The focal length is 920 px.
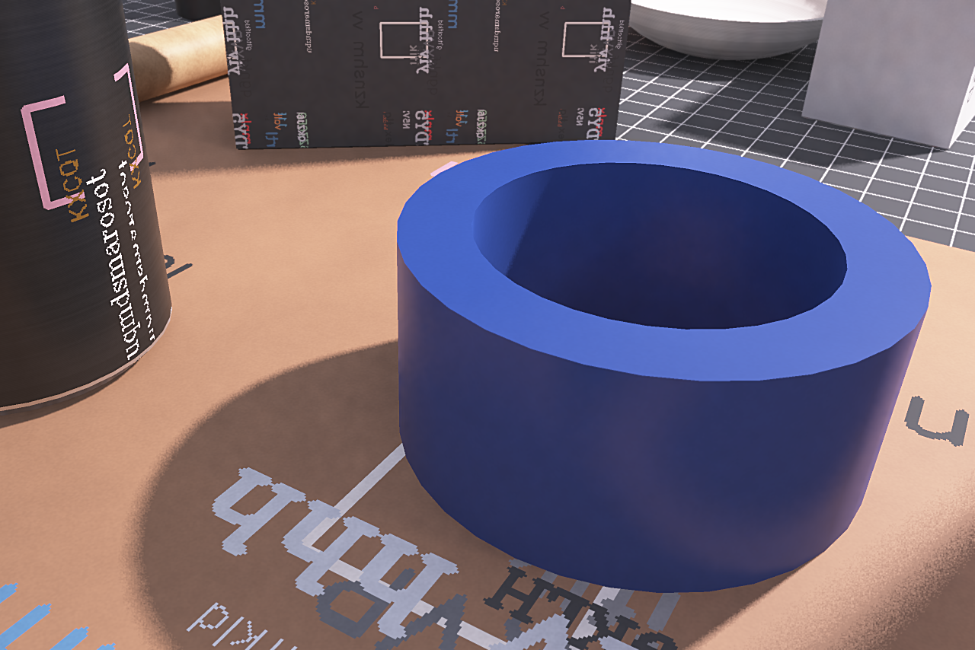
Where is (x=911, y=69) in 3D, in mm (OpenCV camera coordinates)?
(172, -103, 373)

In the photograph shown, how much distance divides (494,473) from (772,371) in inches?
2.10

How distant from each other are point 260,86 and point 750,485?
247 mm

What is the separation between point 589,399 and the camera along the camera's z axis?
15.1 cm

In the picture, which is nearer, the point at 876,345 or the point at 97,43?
the point at 876,345

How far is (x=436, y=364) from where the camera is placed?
17.1cm

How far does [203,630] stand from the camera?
0.522 feet

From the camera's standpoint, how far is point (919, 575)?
0.18 meters

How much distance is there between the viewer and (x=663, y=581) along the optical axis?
169mm

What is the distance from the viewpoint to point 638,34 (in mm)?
519

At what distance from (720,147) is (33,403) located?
0.27m

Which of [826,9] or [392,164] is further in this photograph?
[826,9]

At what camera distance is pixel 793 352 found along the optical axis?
153 millimetres

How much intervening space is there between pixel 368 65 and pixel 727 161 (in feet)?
0.53

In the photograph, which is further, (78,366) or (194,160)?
(194,160)

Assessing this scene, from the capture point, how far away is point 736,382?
0.15 m

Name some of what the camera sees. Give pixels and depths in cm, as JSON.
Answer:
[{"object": "bowl", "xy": [727, 31], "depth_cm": 44.2}]

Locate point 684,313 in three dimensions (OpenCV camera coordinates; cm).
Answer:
(5.1, -0.3, 24.0)
